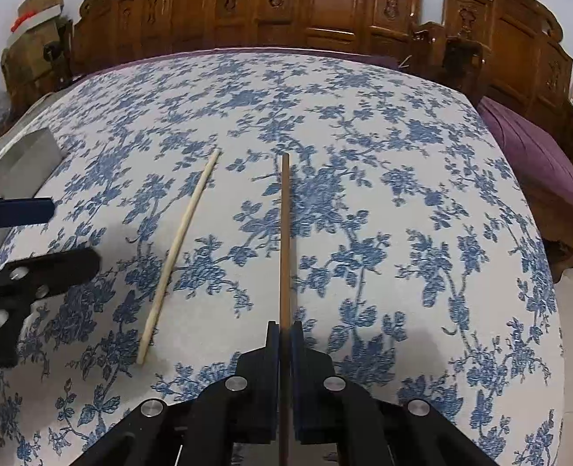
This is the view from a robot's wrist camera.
<question>The brown chopstick at 284,240 vs pixel 380,166: is the first one nearer the camera? Answer yes or no.</question>
<answer>yes</answer>
<question>What depth would a depth sensor at the camera report for pixel 438,73? (in cm) Number only.</question>
<answer>47.4</answer>
<question>What's the distance between the pale chopstick at 174,252 and the brown chopstick at 284,240? (in cm) Number only.</question>
<answer>7.5</answer>
<question>How far is pixel 380,166 away from pixel 438,73? (in cm) Number only.</question>
<answer>47.7</answer>
<question>Next: the pale chopstick at 174,252 or pixel 348,345, which is closer to the camera?</question>
<answer>pixel 348,345</answer>
<question>What is the Euclidean distance between pixel 513,296 and pixel 226,39? (in cm) Number only.</question>
<answer>137.4</answer>
<question>How far is pixel 348,345 located from pixel 133,121? (in cm) Number only.</question>
<answer>37.8</answer>
<question>I'd like the distance from the camera to pixel 331,70. (in cm) Number only.</question>
<answer>42.0</answer>
